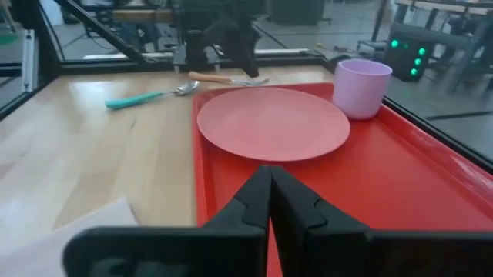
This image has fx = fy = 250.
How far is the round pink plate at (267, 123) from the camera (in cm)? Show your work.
Physical span ≈ 23.4 cm
Edges: (197, 120), (348, 128)
Span in pixels = sqrt((348 - 197)^2 + (128 - 120)^2) = 151 px
Distance = focal length * physical span / span in pixels = 250 * 23.4 / 151 = 38.7 cm
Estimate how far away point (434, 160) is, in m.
0.349
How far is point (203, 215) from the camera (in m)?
0.244
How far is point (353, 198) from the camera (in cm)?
28.9
